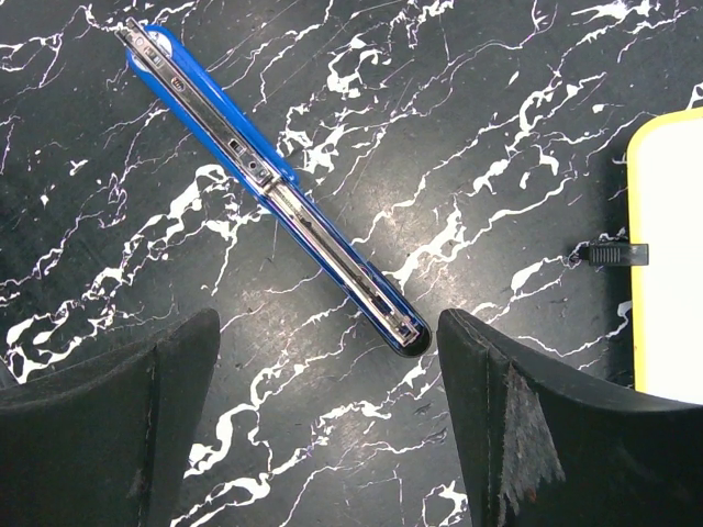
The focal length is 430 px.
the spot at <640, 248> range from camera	10 inches.
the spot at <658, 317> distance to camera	10 inches.
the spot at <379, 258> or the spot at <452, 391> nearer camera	The spot at <452, 391>.
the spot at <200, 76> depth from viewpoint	11 inches.
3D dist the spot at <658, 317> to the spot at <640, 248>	2 inches.
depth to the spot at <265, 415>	12 inches.
